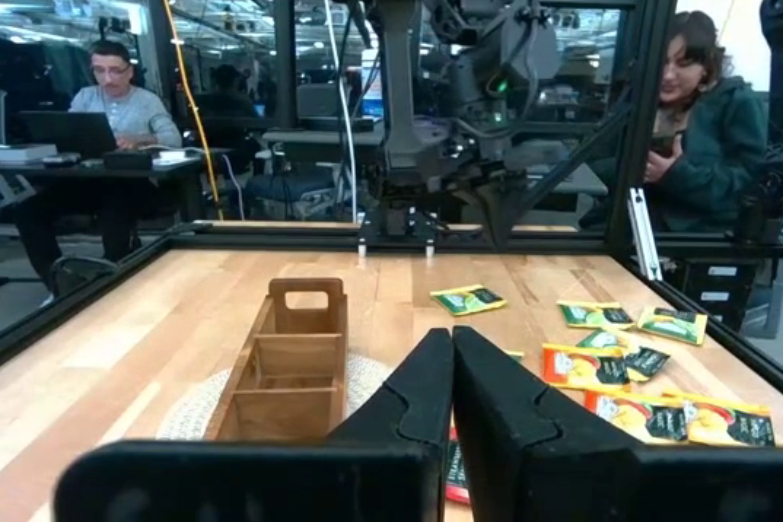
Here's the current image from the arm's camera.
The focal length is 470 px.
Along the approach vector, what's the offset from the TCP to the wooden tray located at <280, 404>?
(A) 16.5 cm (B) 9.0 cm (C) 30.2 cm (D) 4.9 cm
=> (A)
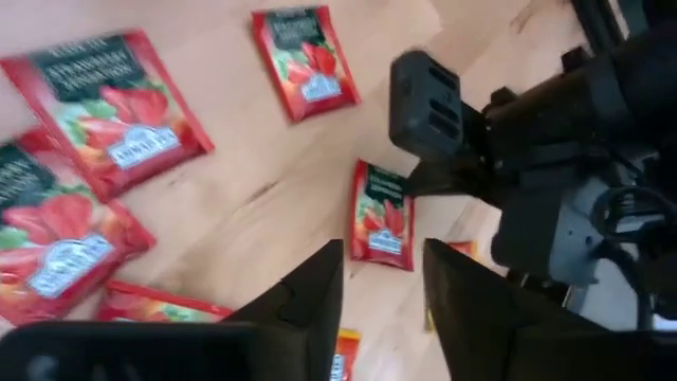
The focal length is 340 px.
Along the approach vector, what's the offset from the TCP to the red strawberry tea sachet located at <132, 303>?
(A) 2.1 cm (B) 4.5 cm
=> (B)
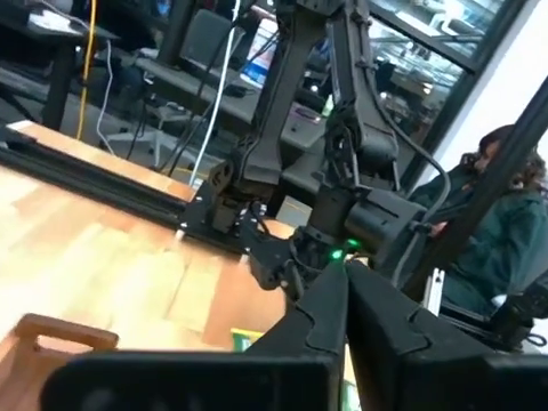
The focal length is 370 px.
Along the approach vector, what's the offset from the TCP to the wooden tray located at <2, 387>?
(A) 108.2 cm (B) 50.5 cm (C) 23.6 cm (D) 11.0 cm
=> (D)
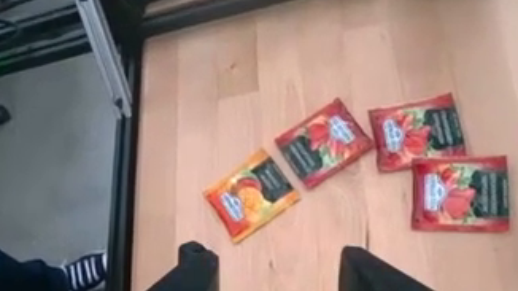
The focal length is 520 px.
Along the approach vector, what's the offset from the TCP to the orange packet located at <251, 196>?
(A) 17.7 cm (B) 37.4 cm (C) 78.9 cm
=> (B)
